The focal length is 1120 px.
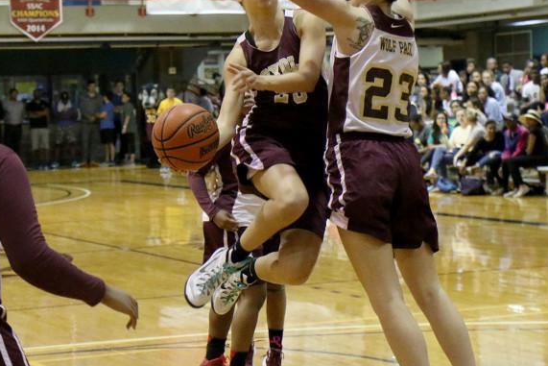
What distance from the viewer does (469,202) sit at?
1581 centimetres

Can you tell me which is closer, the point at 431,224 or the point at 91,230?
the point at 431,224

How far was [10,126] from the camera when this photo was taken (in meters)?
24.5

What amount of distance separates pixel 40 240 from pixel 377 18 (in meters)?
1.90

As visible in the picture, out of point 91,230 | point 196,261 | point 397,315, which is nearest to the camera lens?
point 397,315

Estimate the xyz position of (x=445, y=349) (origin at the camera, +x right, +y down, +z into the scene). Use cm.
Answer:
(65, 63, 428)

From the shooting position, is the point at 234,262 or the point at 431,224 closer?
the point at 431,224

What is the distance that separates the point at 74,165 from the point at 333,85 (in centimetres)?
2213

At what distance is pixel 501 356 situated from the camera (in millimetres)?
6072

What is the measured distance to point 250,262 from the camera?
17.0 feet

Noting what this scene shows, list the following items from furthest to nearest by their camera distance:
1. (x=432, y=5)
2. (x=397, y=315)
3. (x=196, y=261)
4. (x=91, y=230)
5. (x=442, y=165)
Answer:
1. (x=432, y=5)
2. (x=442, y=165)
3. (x=91, y=230)
4. (x=196, y=261)
5. (x=397, y=315)

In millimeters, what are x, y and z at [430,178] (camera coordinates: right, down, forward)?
(2476, -76, 17840)

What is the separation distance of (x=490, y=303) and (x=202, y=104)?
14250 millimetres

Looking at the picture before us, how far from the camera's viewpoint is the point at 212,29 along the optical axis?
2464 cm

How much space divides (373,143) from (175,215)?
33.8 feet

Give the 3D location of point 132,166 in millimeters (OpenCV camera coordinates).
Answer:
(-3169, -367, 25199)

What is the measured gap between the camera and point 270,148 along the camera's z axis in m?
4.89

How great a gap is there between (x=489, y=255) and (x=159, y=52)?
682 inches

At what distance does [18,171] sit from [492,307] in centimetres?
535

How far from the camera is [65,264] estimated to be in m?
2.89

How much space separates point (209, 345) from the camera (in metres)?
5.75

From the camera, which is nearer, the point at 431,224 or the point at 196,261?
the point at 431,224

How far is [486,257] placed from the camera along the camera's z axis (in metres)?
10.3
